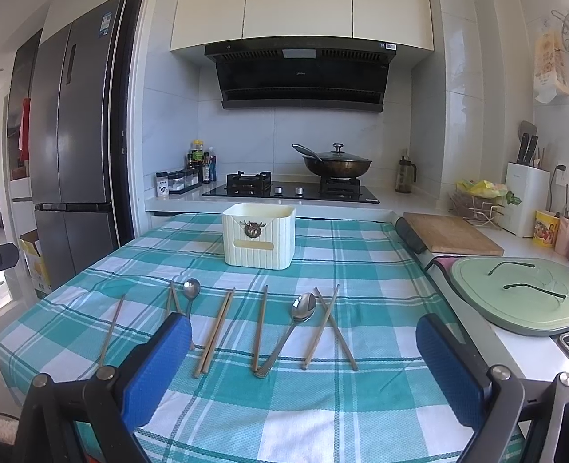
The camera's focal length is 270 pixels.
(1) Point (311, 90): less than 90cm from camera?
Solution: no
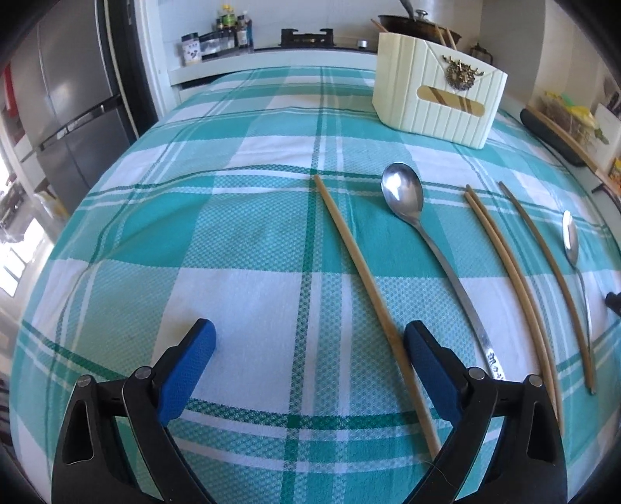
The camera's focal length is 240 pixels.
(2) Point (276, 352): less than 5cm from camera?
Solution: no
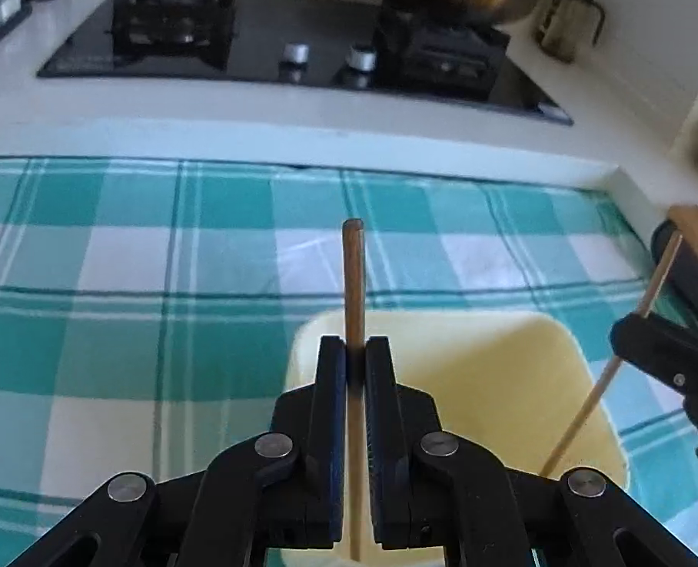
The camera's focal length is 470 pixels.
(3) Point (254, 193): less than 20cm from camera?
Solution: no
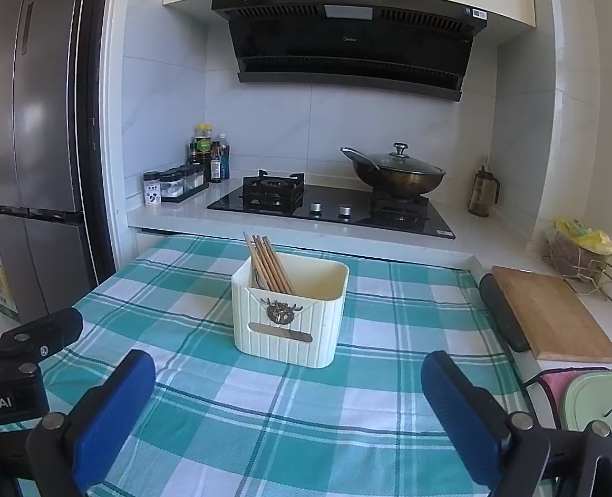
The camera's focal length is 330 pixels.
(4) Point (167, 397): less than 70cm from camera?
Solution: yes
